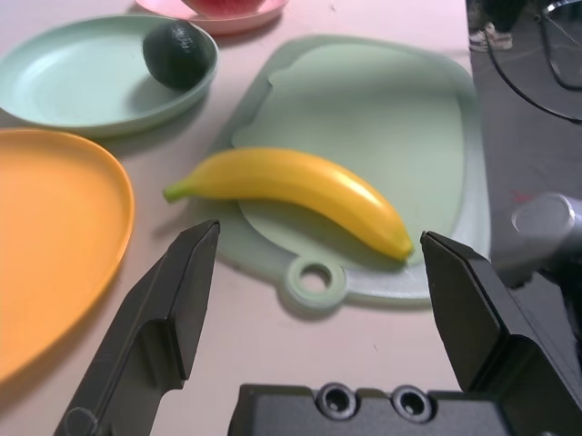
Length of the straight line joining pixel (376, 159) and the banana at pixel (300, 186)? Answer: 3.4 inches
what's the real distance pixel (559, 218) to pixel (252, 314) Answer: 16.2 inches
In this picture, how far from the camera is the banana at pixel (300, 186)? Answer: 8.6 inches
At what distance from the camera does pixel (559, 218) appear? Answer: 16.7 inches
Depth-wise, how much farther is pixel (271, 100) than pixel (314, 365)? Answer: 5.5 inches
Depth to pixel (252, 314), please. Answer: 7.8 inches
